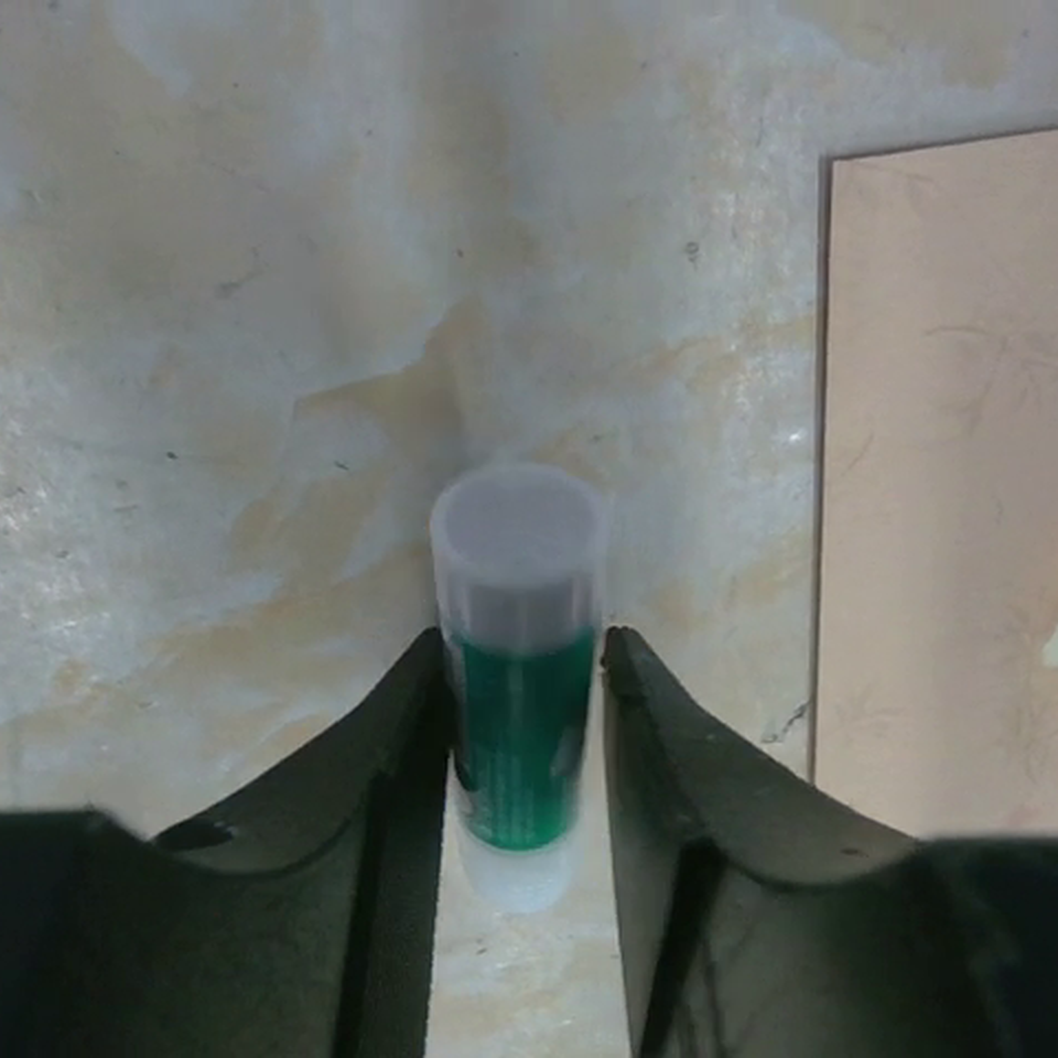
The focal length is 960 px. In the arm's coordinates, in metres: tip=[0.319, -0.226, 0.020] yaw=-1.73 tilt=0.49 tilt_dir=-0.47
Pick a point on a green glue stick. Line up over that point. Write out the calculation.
Green glue stick: at (523, 519)
Going straight down, the gripper lands at: (529, 652)
Gap right in the picture ≈ -0.005 m
Gap up in the picture ≈ 0.033 m
Picture right, in the arm's axes = (cos(yaw), sin(yaw)) = (cos(-1.73), sin(-1.73)) = (-0.159, -0.987)
Picture up, in the arm's axes = (-sin(yaw), cos(yaw)) = (0.987, -0.159)
Move = gap right × picture right + gap up × picture up = -0.005 × (-0.159, -0.987) + 0.033 × (0.987, -0.159) = (0.033, 0.000) m
Target = tip + move = (0.319, -0.226) + (0.033, 0.000) = (0.352, -0.226) m
Distance to move = √(0.033² + 0.000²) = 0.033 m
Lined up before moving (within 0.02 m)? 0.033 ≥ 0.02, so no
